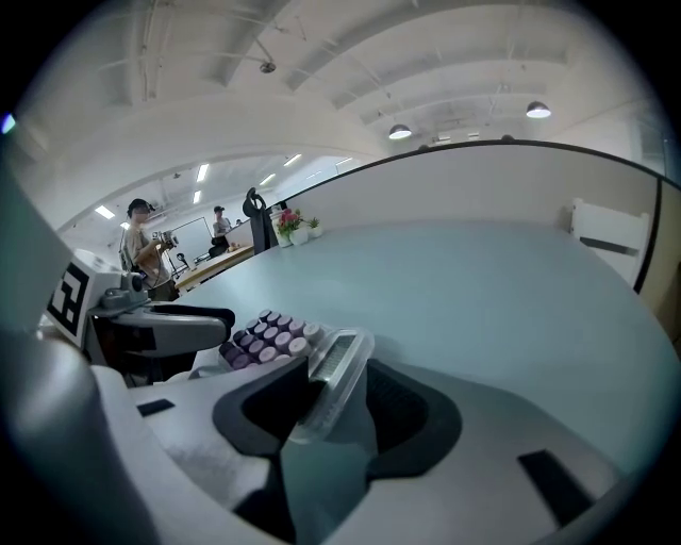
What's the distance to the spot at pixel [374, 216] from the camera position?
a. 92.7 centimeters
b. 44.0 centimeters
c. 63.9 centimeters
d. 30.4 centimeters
c. 63.9 centimeters
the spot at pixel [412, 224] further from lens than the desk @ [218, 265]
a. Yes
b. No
b. No
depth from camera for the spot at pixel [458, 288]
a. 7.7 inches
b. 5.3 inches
a. 7.7 inches
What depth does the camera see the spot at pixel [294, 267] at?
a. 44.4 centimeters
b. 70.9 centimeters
a. 44.4 centimeters
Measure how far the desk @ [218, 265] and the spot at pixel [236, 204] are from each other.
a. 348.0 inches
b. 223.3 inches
b. 223.3 inches
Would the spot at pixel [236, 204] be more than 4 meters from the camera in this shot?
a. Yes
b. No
a. Yes
